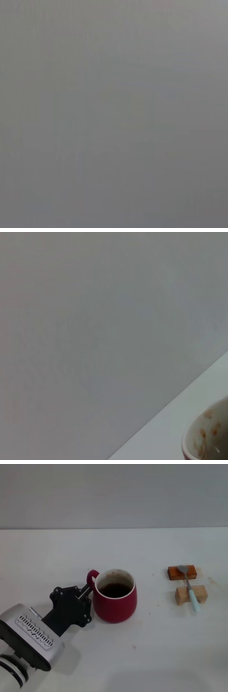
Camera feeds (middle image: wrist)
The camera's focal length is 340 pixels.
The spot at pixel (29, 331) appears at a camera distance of 42 cm.
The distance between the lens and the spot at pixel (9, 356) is 41 cm.
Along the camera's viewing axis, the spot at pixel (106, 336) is 48 cm out.
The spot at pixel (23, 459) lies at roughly 43 cm from the camera.
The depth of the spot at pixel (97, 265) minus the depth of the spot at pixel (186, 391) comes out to -9 cm.
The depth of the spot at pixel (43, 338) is 43 cm.
